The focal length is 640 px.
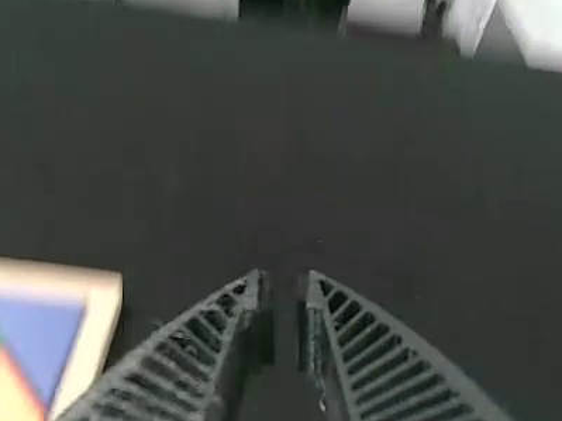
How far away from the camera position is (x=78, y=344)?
245mm

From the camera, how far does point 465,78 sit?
1.271 ft

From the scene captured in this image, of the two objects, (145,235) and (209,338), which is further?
(145,235)

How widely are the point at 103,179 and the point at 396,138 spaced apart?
0.503 feet

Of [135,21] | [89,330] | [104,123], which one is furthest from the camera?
[135,21]

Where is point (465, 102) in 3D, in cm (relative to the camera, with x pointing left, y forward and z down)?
(-10.9, 37.2, -6.4)

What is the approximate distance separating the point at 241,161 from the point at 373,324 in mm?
223

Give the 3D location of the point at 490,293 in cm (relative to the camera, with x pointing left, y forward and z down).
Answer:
(-9.3, 28.3, 3.7)

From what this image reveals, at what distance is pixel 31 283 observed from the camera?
10.32 inches

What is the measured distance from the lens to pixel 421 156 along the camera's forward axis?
0.34 meters

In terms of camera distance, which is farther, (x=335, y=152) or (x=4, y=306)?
(x=335, y=152)

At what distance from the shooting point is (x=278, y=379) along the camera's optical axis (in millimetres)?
248

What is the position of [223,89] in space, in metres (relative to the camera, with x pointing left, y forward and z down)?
(0.032, 0.356, -0.068)

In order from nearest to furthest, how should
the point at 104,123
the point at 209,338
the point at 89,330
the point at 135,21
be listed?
1. the point at 209,338
2. the point at 89,330
3. the point at 104,123
4. the point at 135,21

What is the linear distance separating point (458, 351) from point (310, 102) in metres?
0.16

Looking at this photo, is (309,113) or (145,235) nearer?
(145,235)

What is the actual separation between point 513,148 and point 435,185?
2.34 inches

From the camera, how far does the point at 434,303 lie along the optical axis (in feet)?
0.91

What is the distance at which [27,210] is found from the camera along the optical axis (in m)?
0.29

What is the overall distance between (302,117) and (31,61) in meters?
0.15

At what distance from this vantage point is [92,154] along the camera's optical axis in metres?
0.32

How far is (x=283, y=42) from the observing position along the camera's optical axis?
38.9 centimetres

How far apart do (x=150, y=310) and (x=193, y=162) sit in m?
0.09
